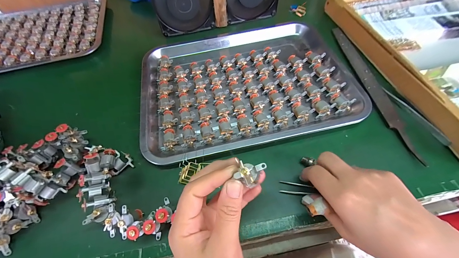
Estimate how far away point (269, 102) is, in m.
0.34
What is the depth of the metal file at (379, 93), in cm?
32.7
